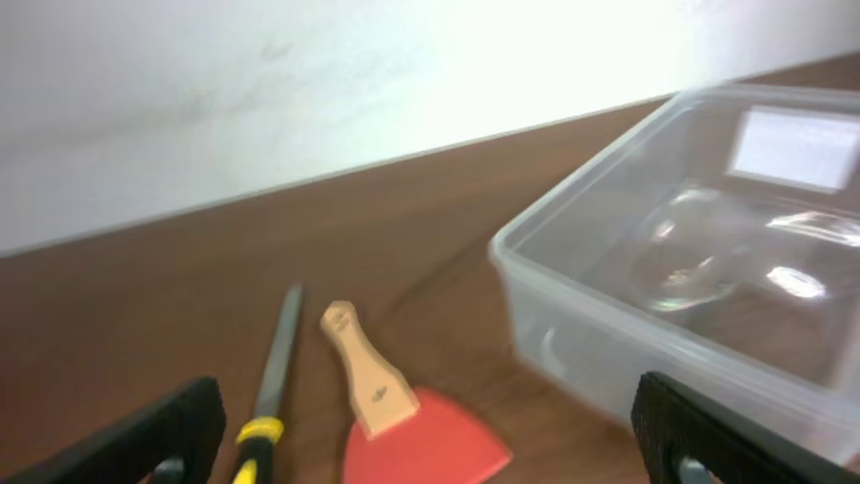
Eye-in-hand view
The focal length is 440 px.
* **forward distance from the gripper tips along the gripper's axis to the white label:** 29.9 cm
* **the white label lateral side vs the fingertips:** right
